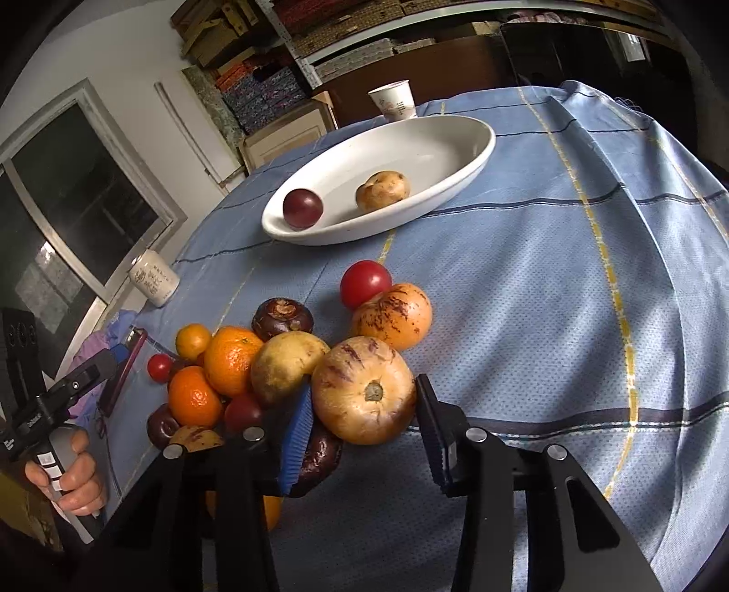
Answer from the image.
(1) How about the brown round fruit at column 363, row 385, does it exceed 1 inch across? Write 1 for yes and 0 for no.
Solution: 1
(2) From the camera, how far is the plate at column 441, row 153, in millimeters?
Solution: Around 271 millimeters
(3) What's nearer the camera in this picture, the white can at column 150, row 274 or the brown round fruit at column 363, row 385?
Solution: The brown round fruit
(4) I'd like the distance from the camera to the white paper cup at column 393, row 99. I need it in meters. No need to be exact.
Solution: Around 0.37 meters
